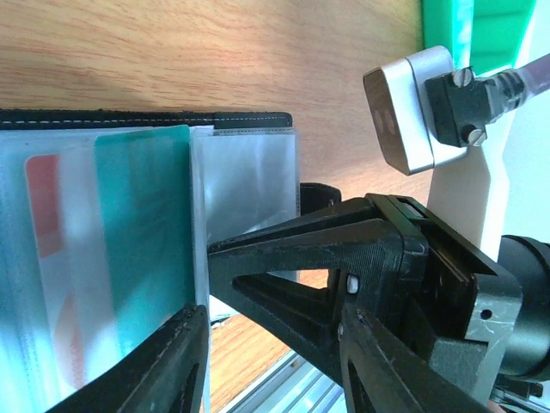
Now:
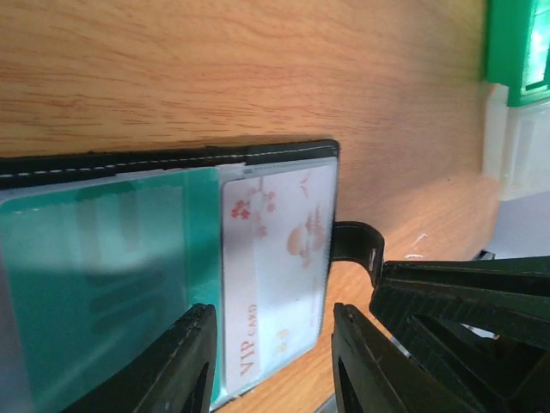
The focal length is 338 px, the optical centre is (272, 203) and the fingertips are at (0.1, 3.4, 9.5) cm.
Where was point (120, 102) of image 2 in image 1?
[120, 74]
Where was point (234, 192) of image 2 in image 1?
[207, 146]
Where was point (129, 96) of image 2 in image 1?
[125, 70]
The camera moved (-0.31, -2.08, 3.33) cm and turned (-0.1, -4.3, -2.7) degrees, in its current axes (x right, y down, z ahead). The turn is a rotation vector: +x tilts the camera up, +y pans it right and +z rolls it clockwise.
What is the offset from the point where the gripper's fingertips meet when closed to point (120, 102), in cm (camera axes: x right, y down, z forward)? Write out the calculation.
Same point in image 1: (120, 74)
Lens distortion: small
Without the rotation = (120, 74) rotated by (0.1, 4.3, 2.7) degrees = (155, 71)
Shift in x = 155 - 120 = 35 px
Pixels from centre = 155 - 272 = -117 px
Depth = (focal length * move right - pixels from centre * move ahead) / shift = (338 * (-0.31) - (-117) * 3.33) / 35 = (-104.78 - (-389.61)) / 35 = 284.83 / 35 = 8.1 cm
Right of the camera = (x - centre x) * depth / focal length = (120 - 272) * 8.1 / 338 = -3.6 cm
Down from the camera = (y - centre y) * depth / focal length = (102 - 203) * 8.1 / 338 = -2.4 cm
Offset = (right, down, depth) - fingertips = (-3.6, -2.4, 8.1) - (0.1, 3.4, 9.5) = (-3.7, -5.8, -1.4) cm
Between the fingers? no
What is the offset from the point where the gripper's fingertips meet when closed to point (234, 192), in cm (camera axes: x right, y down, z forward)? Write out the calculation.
Same point in image 1: (207, 146)
Lens distortion: small
Without the rotation = (207, 146) rotated by (0.1, 4.3, 2.7) degrees = (236, 144)
Shift in y = 144 - 192 = -48 px
Pixels from centre = 144 - 203 = -59 px
Depth = (focal length * move down - pixels from centre * move ahead) / shift = (338 * (-2.08) - (-59) * 3.33) / (-48) = (-703.04 - (-196.47)) / (-48) = -506.57 / (-48) = 10.6 cm
Right of the camera = (x - centre x) * depth / focal length = (234 - 272) * 10.6 / 338 = -1.2 cm
Down from the camera = (y - centre y) * depth / focal length = (192 - 203) * 10.6 / 338 = -0.3 cm
Offset = (right, down, depth) - fingertips = (-1.2, -0.3, 10.6) - (0.1, 3.4, 9.5) = (-1.3, -3.7, 1.1) cm
Between the fingers? no
